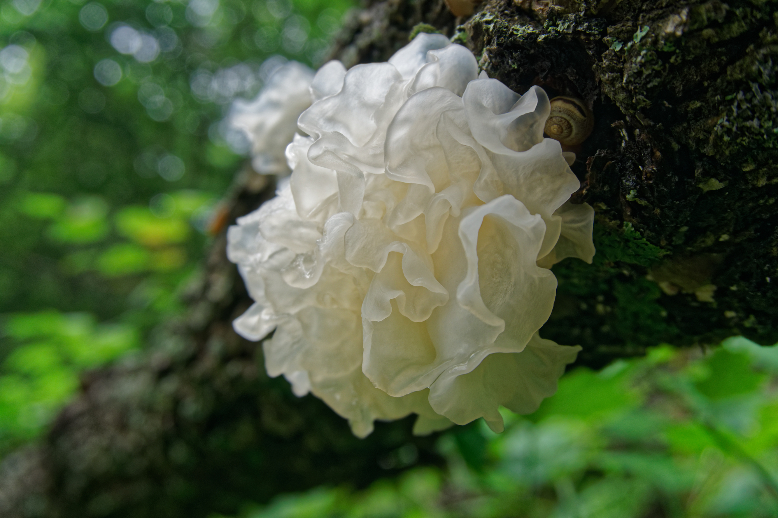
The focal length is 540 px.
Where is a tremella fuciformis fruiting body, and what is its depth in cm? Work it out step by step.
Location: (414, 245)
Edge pixels: (389, 416), (442, 37)
Span in the image = √((442 - 389)² + (416 - 37)²) = 383 px
Actual span ≈ 5.9 cm
Distance from the camera = focal length × actual span / span in the image = 540 × 5.9 / 383 = 8.3 cm
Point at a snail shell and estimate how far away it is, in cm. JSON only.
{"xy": [568, 121], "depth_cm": 8.4}
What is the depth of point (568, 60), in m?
0.084
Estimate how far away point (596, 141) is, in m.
0.086
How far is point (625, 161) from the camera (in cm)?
8.3
